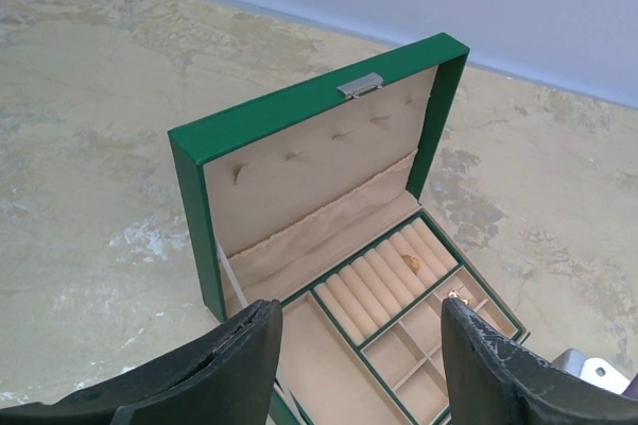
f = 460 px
are my fingertips right of the lid?
=> yep
Hey, can you tell whether the gripper is left or right of the green jewelry box at 303,164 in this picture?
=> right
